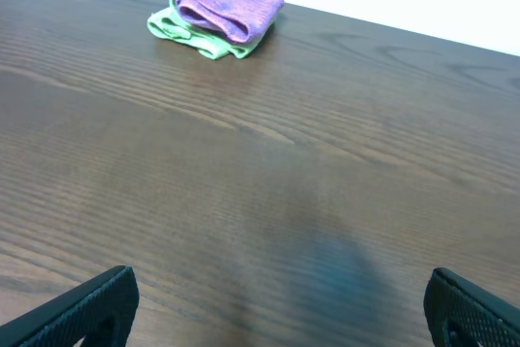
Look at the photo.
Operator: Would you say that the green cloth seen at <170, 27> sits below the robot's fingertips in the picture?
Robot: no
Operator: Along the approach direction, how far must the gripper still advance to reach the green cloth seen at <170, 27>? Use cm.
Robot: 36.1 cm
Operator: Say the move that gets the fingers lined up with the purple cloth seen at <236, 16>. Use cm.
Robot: left by 5.0 cm / up by 7.5 cm
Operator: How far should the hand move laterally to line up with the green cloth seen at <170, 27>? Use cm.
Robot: left by 13.6 cm
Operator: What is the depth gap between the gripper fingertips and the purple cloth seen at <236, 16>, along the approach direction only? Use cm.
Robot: 34.3 cm
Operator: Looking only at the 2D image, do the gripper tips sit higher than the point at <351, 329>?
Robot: yes
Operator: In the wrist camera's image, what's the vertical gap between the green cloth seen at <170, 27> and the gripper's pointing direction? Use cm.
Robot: up by 6.2 cm
